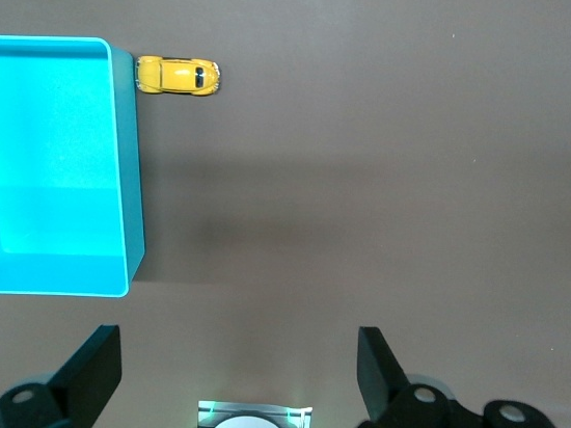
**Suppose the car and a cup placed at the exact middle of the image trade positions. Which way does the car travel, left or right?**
Right.

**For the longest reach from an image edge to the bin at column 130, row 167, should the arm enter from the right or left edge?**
Right.

